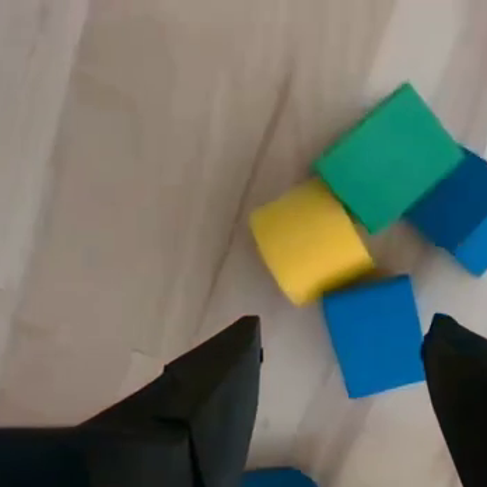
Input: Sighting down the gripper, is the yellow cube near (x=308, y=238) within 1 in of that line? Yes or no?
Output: Yes
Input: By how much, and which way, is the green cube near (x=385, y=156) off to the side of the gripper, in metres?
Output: right by 0.016
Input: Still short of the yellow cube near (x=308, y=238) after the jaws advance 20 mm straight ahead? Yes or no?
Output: Yes
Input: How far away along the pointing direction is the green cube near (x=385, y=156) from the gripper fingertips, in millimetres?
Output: 47
